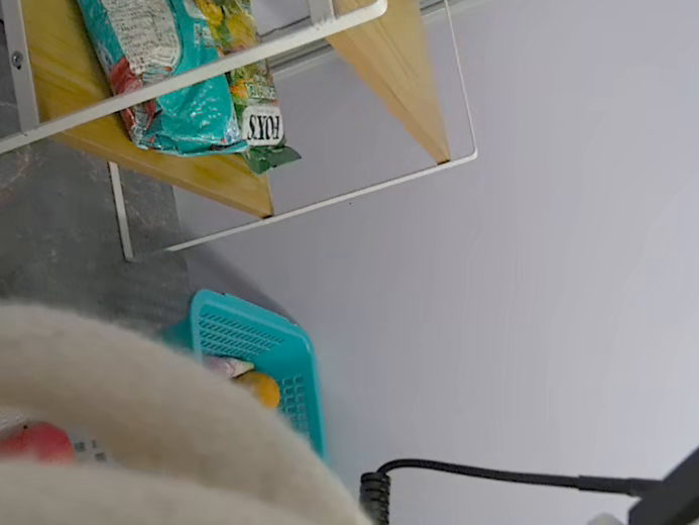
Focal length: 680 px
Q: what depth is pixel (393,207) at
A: Roughly 799 mm from the viewpoint.
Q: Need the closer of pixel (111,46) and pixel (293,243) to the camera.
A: Pixel (111,46) is nearer.
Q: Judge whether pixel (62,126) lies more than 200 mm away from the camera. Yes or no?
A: Yes.
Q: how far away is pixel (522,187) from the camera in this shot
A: Roughly 752 mm from the viewpoint.
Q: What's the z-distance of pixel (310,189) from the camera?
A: Pixel (310,189) sits about 836 mm away.
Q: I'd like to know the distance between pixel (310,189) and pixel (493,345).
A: The distance is about 280 mm.
